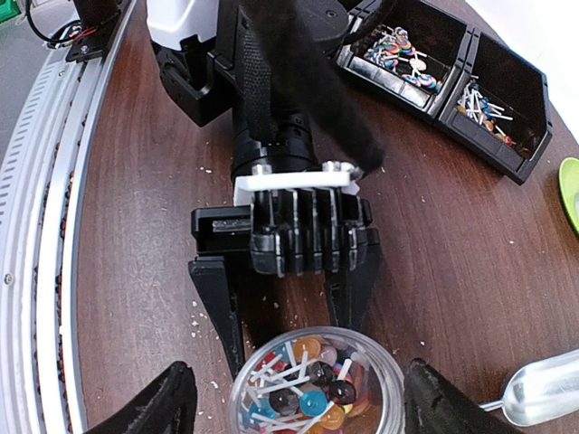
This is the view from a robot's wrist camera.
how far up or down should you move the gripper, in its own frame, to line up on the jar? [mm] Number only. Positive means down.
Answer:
43
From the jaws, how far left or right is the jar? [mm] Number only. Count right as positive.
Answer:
11
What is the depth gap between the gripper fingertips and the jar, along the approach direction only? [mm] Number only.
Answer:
30
